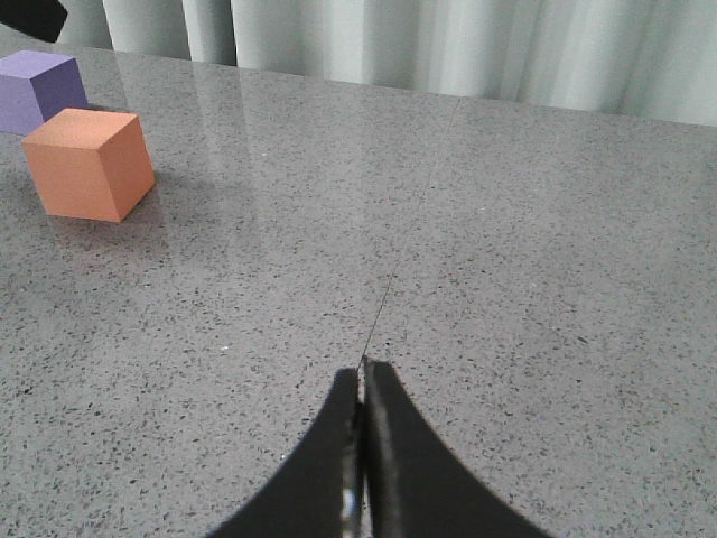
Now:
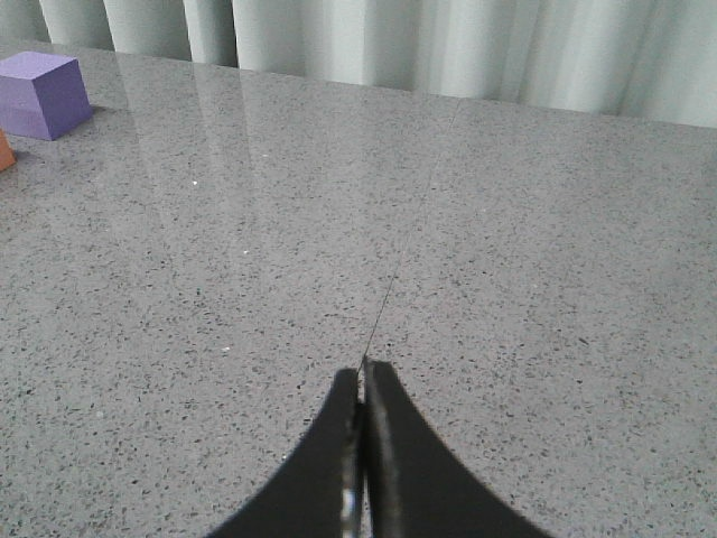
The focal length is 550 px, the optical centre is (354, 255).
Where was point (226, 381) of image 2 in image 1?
[225, 381]
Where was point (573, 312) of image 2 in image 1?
[572, 311]
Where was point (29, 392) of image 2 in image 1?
[27, 392]
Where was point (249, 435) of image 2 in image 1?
[247, 434]
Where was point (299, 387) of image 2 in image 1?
[298, 386]
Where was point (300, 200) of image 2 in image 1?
[299, 199]
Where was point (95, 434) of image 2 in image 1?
[93, 433]
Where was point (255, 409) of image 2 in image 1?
[254, 409]
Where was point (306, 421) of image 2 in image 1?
[304, 421]
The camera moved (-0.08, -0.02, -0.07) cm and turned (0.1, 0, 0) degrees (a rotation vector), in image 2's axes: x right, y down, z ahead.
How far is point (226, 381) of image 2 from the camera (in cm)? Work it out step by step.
In image 1: (225, 381)
Lens distortion: small
Without the rotation = (225, 381) rotated by (-0.1, 0, 0) degrees = (225, 382)
Shift in x = 225 - 226 = -1 px, too small to triangulate
Estimated depth ≈ 30.6 cm
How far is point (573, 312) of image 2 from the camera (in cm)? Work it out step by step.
In image 1: (572, 311)
Lens distortion: small
Without the rotation = (572, 311) rotated by (-0.1, 0, 0) degrees = (572, 312)
Shift in x = 572 - 573 = -1 px, too small to triangulate
Estimated depth ≈ 35.6 cm
